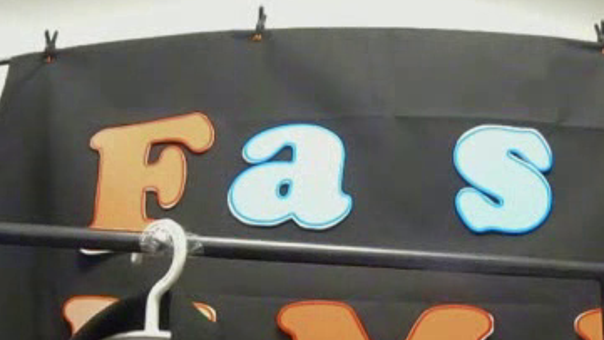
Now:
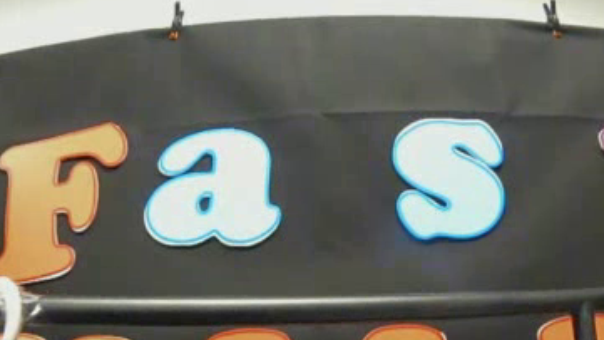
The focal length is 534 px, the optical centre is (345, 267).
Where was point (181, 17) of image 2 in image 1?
[264, 21]
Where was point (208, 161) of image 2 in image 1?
[288, 152]
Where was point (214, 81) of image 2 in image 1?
[295, 80]
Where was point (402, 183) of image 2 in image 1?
[461, 181]
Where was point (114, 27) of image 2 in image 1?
[200, 26]
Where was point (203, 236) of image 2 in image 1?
[281, 218]
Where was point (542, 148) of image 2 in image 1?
[588, 156]
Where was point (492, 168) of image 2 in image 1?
[542, 172]
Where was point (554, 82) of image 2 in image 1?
[602, 97]
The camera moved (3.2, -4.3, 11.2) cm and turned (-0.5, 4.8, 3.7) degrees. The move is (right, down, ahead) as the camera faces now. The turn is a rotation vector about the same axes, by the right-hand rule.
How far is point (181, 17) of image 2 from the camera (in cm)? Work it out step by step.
In image 1: (264, 21)
Lens distortion: too large to triangulate
Estimated depth ~ 110.7 cm
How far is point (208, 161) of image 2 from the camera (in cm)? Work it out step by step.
In image 1: (288, 152)
Lens distortion: too large to triangulate
Estimated depth ~ 96.3 cm
